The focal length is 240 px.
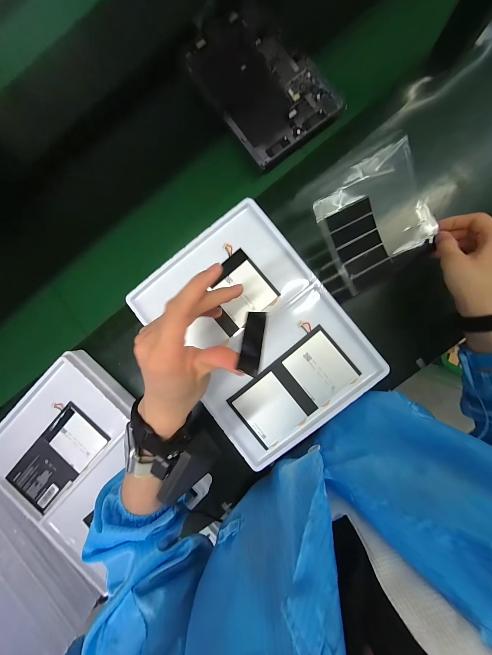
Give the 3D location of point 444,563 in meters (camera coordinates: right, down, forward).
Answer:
(0.128, 0.152, 0.153)

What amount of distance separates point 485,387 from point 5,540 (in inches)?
28.33

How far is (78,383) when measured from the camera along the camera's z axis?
1.251ft

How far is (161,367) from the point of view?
180 millimetres

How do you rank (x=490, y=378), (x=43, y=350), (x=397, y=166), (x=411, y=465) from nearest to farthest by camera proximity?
1. (x=411, y=465)
2. (x=490, y=378)
3. (x=397, y=166)
4. (x=43, y=350)

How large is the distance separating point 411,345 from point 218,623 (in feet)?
1.356

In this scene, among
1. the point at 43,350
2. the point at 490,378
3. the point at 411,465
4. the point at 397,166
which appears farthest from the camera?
the point at 43,350

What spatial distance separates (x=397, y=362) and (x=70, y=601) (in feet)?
2.076

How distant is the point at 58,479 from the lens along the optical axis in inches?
15.49

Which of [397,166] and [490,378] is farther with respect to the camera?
[397,166]

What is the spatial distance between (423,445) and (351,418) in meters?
0.094

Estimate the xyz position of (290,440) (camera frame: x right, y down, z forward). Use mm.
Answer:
(65, 163, 343)

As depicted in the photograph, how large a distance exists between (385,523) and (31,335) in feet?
1.937

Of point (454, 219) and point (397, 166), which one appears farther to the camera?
point (397, 166)

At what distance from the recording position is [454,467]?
219 millimetres

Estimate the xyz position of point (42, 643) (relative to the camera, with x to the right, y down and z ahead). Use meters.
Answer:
(-0.276, 0.429, 0.324)

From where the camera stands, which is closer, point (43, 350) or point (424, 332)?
point (424, 332)

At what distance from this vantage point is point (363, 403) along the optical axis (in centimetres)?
33.8

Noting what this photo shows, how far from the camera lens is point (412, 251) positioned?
1.150 ft

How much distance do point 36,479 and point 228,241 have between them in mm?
498

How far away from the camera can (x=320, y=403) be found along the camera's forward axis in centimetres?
33.9

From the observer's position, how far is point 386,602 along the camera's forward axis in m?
0.157

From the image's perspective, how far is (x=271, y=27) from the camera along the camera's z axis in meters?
0.384
